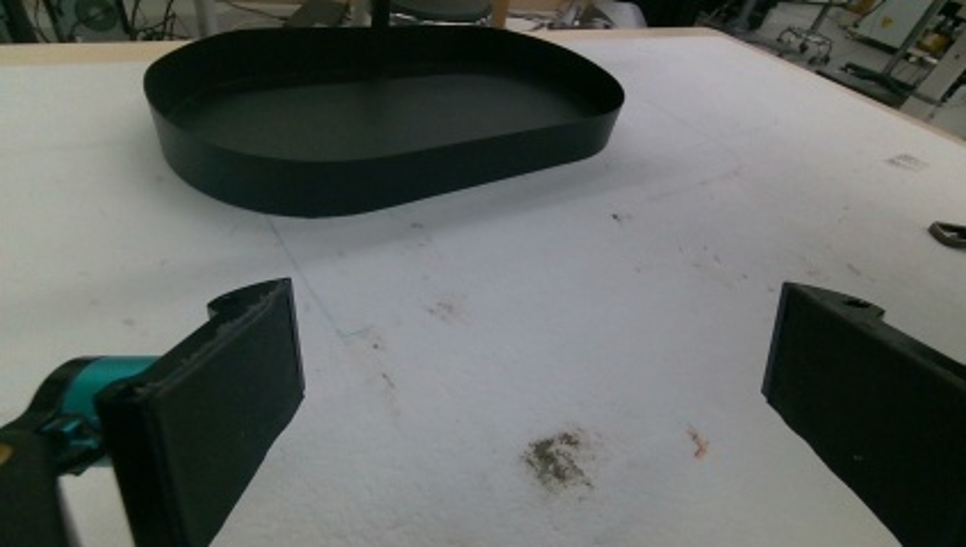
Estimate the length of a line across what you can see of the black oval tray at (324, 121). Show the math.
Actual size ≈ 25.9 cm
Opposite edges: (157, 126), (617, 115)
Apparent size = sqrt((617 - 157)^2 + (126 - 115)^2) = 460 px
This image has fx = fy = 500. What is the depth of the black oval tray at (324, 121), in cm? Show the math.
Depth = focal length * actual size / apparent size = 500 * 25.9 / 460 = 28.2 cm
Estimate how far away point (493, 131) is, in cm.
34.0
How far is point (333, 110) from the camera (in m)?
0.314
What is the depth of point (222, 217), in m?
0.226
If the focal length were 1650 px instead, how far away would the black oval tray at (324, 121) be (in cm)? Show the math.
Depth = focal length * actual size / apparent size = 1650 * 25.9 / 460 = 92.9 cm
